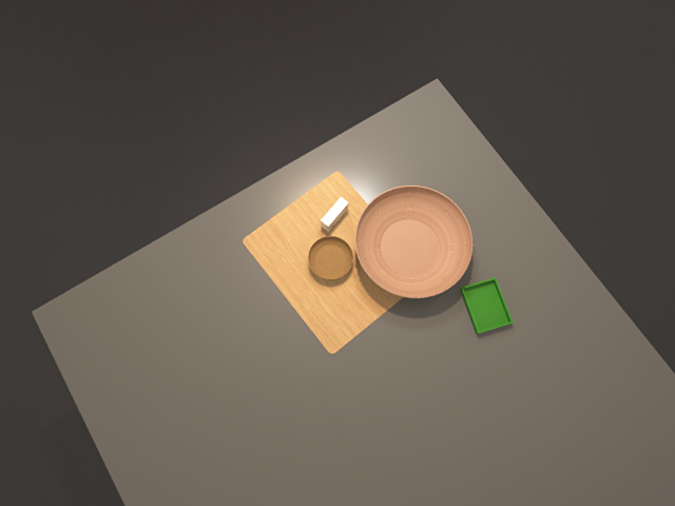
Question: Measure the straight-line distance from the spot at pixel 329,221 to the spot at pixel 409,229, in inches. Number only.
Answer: 7

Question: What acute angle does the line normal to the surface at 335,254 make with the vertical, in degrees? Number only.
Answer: 0

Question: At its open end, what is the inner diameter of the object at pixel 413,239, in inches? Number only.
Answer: 9

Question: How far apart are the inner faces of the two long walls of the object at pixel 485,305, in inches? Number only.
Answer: 3

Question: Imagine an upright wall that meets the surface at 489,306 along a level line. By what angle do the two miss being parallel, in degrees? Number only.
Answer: 90

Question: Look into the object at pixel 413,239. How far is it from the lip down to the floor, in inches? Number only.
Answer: 2

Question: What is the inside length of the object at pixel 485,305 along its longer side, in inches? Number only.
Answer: 4

